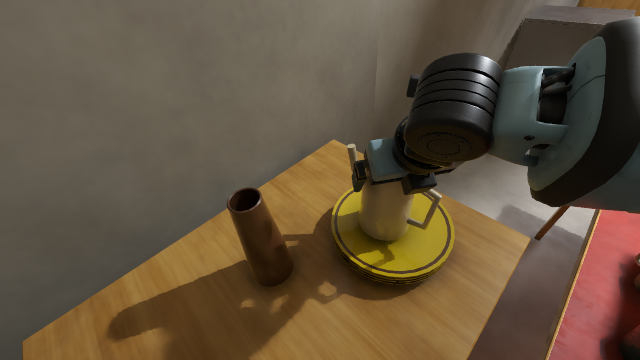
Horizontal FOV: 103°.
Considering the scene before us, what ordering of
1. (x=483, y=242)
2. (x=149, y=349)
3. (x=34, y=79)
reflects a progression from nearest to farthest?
(x=34, y=79)
(x=149, y=349)
(x=483, y=242)

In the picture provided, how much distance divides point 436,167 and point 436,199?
132mm

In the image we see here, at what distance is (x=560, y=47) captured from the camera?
180.6cm

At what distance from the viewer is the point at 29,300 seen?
0.488 metres

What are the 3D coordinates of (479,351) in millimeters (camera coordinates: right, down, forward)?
(648, 697, 1034)

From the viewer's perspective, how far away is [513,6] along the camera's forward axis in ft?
5.283

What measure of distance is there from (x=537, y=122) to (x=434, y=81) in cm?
7.6

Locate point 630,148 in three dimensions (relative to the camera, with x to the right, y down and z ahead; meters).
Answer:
(0.164, -0.017, 0.135)

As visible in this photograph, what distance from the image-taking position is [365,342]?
404 millimetres

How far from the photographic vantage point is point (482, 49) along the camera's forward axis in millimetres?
1574

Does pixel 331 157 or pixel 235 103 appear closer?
pixel 235 103

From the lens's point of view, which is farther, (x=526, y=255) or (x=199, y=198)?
(x=526, y=255)

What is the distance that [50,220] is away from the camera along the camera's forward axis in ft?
1.490

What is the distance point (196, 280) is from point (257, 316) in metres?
0.153

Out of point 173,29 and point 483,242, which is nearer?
point 173,29

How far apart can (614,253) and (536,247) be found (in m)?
0.917

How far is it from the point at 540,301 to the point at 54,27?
1753mm

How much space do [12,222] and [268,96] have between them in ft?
1.723

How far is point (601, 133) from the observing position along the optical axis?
14.2cm

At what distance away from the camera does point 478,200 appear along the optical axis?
159.0 cm

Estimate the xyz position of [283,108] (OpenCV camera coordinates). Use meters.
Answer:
(-0.101, -0.198, 0.704)

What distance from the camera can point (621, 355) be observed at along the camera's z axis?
17.41 inches

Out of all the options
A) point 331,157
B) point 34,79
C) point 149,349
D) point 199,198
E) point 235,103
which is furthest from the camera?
point 331,157
